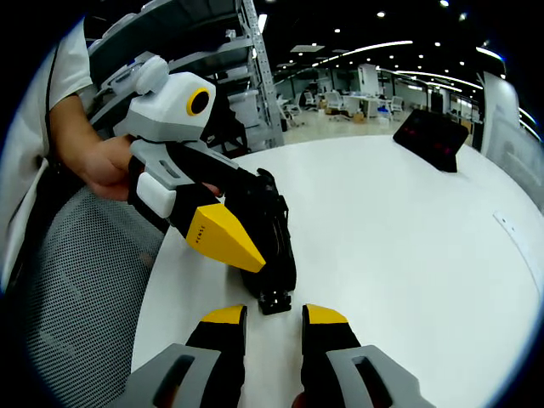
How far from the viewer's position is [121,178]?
5.35 inches

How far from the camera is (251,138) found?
1.01m

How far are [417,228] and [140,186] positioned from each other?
29.2cm

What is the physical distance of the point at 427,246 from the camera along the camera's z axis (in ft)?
0.51

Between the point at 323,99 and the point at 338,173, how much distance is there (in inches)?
211.66

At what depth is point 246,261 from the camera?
109 millimetres

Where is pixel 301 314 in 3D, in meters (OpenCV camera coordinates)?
(0.024, 0.087, 0.141)

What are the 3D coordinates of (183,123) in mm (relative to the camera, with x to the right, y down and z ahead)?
(-73, -74, 118)

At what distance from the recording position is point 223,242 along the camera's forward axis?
0.10 m

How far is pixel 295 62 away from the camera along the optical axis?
417.2 cm

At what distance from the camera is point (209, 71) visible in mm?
969

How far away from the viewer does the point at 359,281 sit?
6.00 inches

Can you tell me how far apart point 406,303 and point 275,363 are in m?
0.13

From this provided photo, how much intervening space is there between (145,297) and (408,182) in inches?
17.95

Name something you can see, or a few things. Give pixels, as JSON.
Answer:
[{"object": "mesh chair", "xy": [84, 281]}]

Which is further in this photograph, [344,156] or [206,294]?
[344,156]

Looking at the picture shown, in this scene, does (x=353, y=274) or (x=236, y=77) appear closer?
(x=353, y=274)
